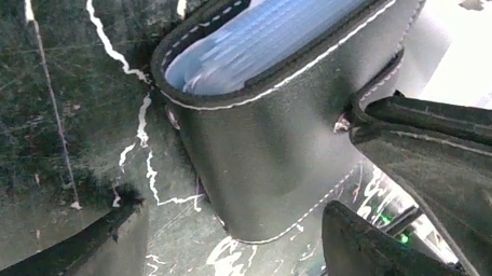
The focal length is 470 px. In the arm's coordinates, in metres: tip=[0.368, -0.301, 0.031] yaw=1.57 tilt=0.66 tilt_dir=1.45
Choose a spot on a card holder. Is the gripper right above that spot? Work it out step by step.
Card holder: at (274, 154)
Spot straight below the gripper: (226, 200)
Offset right in the image ≈ 0.012 m
Offset up in the image ≈ 0.024 m
Image right, in the arm's axes = (cos(yaw), sin(yaw)) = (cos(1.57), sin(1.57)) = (0.001, 1.000)
Image up, in the arm's axes = (-sin(yaw), cos(yaw)) = (-1.000, 0.001)
Move = offset right · image right + offset up · image up = 0.012 · (0.001, 1.000) + 0.024 · (-1.000, 0.001) = (-0.024, 0.012) m
Goal = tip + move = (0.368, -0.301) + (-0.024, 0.012) = (0.344, -0.289) m
Distance to move = √((-0.024)² + 0.012²) = 0.027 m
Lined up (within 0.02 m)? 0.027 ≥ 0.02, so no
